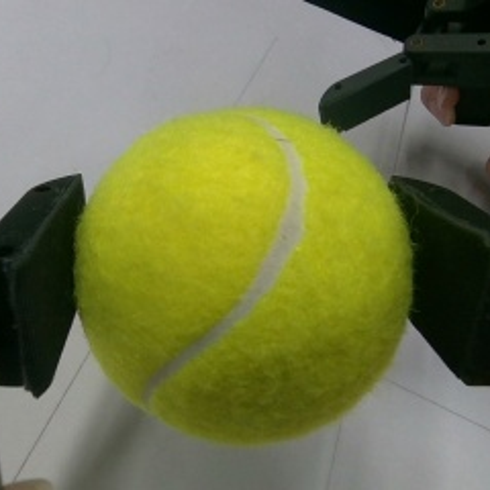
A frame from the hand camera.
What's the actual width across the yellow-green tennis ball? 6.4cm
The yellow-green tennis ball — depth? 7.1cm
